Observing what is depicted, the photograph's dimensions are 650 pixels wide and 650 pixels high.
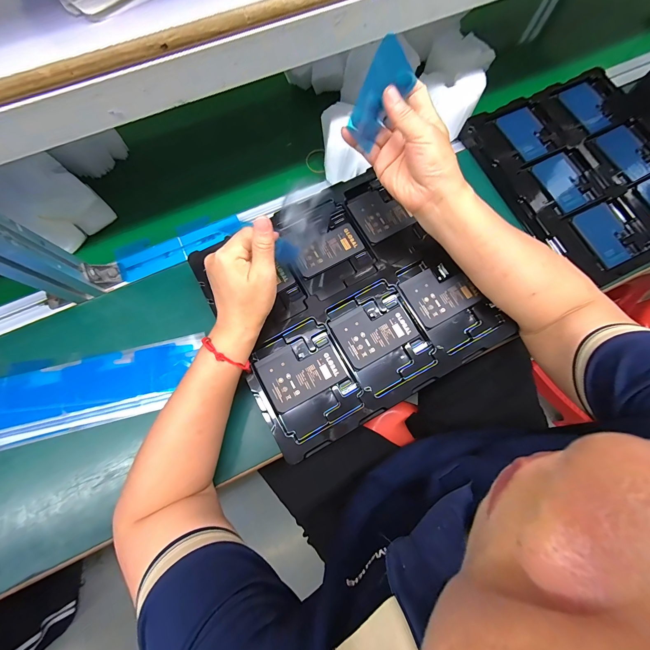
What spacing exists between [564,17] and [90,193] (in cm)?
111.6

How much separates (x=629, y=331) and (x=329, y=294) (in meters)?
0.294

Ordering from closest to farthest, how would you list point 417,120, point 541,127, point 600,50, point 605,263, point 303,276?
point 417,120
point 303,276
point 605,263
point 541,127
point 600,50

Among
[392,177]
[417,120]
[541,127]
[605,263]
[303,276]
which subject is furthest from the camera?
[541,127]

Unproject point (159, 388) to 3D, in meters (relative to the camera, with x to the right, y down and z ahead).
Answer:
(-0.213, 0.081, 0.385)

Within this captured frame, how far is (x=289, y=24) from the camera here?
0.271 meters

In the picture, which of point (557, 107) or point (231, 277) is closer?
point (231, 277)

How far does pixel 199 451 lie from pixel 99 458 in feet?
0.549

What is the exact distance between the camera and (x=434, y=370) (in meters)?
0.346

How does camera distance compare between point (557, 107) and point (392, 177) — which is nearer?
point (392, 177)

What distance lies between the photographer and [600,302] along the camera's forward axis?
0.322 meters

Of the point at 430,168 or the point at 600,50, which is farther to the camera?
the point at 600,50

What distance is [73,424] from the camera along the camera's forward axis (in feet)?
1.223

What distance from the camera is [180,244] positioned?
43.9cm

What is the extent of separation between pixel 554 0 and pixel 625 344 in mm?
962

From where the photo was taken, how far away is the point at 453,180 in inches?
11.74

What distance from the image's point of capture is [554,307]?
0.329 metres

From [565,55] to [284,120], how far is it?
0.839 m

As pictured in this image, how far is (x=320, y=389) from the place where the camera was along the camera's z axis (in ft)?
1.136

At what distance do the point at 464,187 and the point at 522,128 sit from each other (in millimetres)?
300

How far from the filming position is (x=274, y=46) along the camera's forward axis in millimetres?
278

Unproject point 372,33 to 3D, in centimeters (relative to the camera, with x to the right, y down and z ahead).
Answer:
(4.7, -29.1, 29.8)

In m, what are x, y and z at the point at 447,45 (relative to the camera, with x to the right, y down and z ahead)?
(0.197, -0.448, 0.478)
